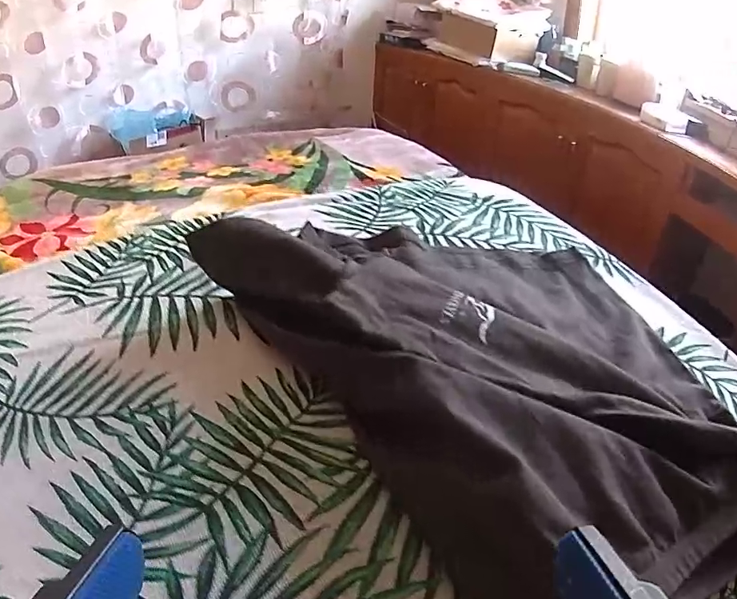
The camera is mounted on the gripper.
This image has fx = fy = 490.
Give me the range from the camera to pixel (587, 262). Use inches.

13.5 in.

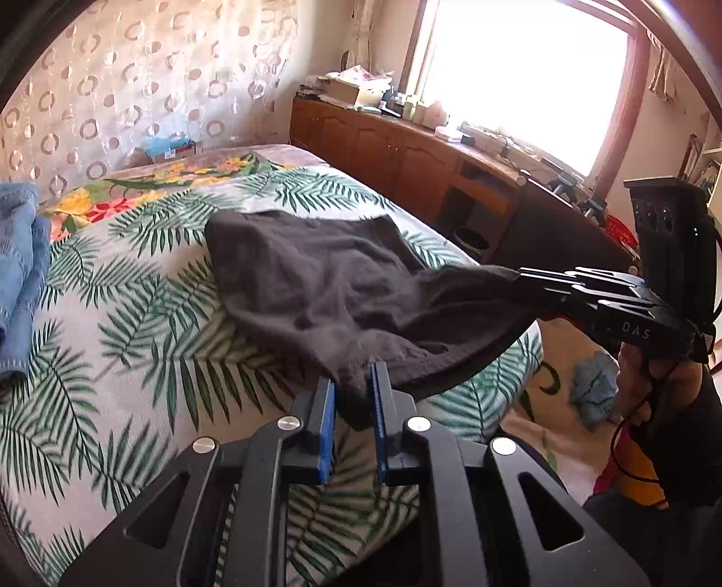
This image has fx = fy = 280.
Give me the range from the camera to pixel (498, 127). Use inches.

48.4 in.

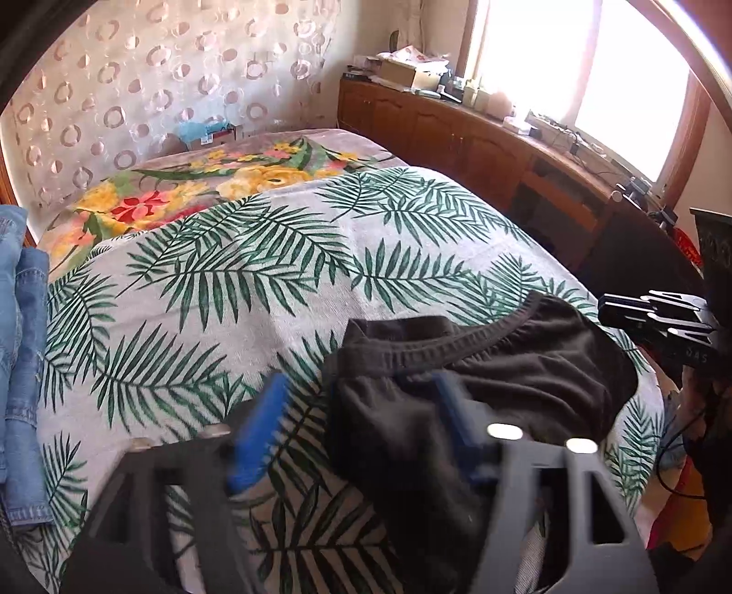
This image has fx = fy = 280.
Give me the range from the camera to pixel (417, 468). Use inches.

4.1 in.

